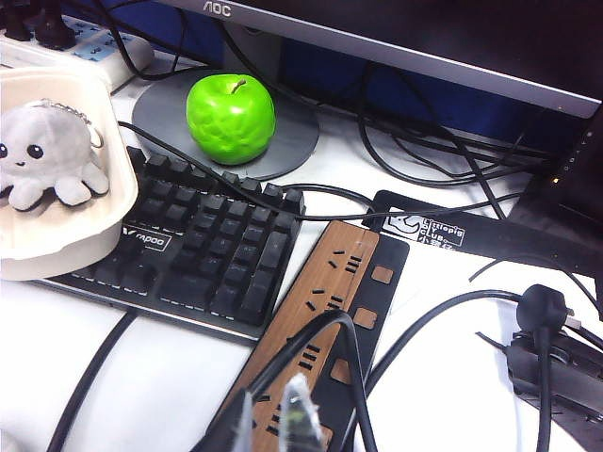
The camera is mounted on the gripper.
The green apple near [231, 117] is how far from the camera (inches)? Around 14.3 inches
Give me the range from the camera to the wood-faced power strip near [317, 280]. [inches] Around 12.3 inches
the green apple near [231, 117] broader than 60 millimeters Yep
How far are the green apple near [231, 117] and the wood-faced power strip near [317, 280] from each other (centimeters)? Around 15.8 centimeters
